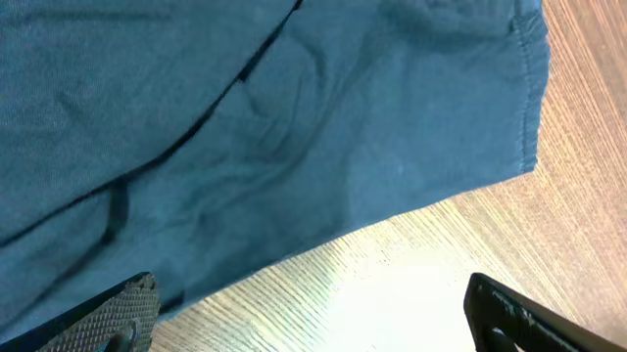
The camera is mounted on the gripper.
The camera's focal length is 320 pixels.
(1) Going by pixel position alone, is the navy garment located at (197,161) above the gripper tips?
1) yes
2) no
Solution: 1
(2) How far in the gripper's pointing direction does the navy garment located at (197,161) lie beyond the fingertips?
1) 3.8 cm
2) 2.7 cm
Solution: 2
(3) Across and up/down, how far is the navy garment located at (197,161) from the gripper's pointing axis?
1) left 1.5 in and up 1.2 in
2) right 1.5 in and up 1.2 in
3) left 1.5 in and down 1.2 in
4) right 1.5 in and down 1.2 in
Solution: 1
